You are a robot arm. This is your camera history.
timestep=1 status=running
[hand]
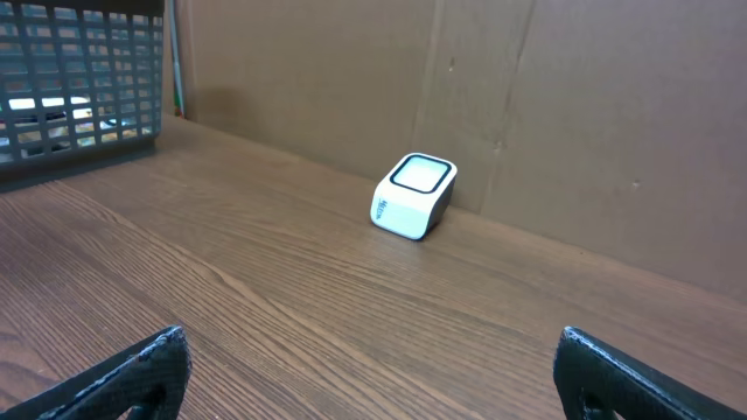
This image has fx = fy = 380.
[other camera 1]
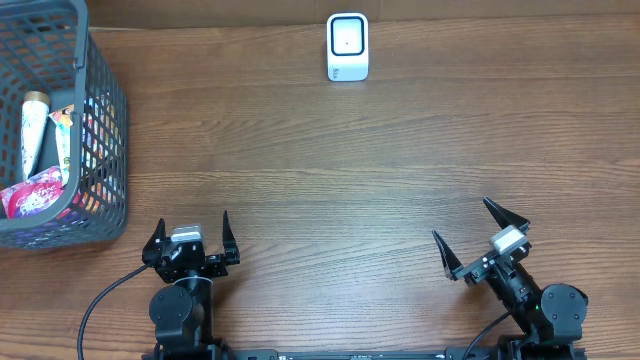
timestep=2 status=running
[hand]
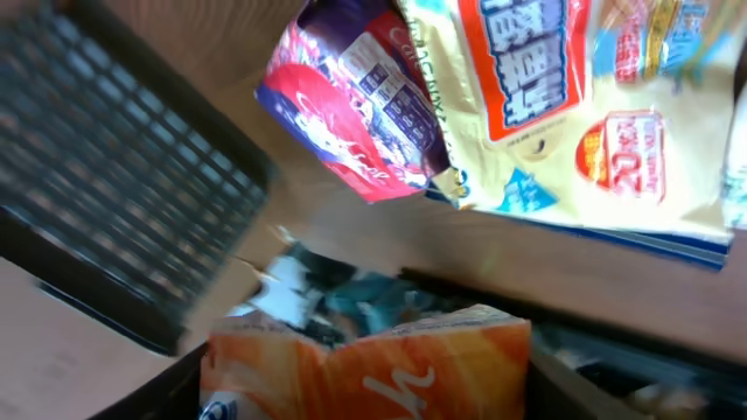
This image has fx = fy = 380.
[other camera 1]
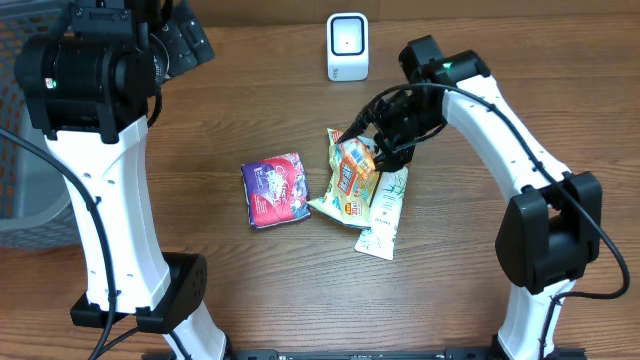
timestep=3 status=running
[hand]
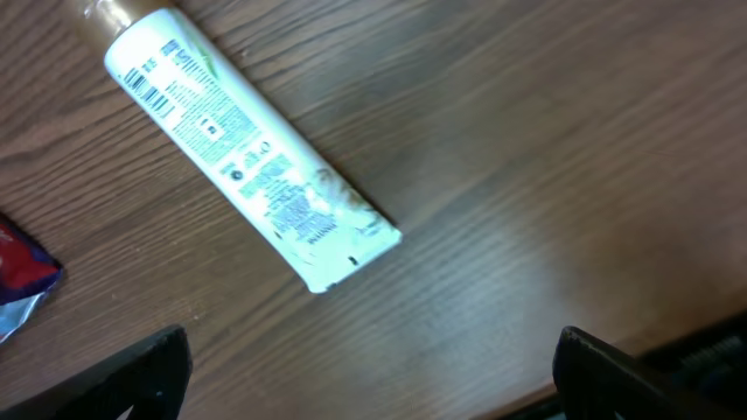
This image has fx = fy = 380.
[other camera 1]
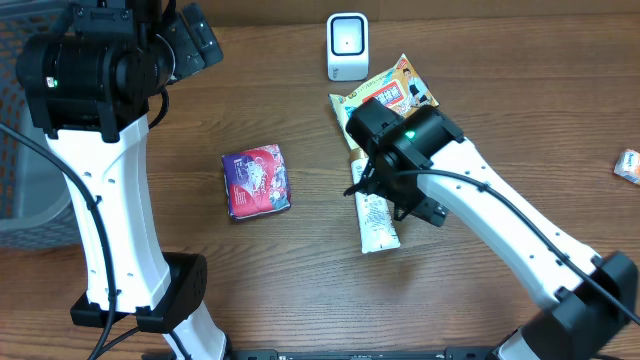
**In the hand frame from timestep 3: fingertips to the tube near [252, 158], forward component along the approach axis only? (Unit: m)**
0.134 meters

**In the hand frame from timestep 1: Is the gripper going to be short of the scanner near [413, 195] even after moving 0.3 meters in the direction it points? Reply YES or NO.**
YES

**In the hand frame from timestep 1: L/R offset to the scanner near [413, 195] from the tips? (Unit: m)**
right 0.057 meters

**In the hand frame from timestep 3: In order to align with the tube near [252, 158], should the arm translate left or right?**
left

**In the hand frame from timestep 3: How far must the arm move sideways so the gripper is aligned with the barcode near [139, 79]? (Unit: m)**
left 0.117 meters

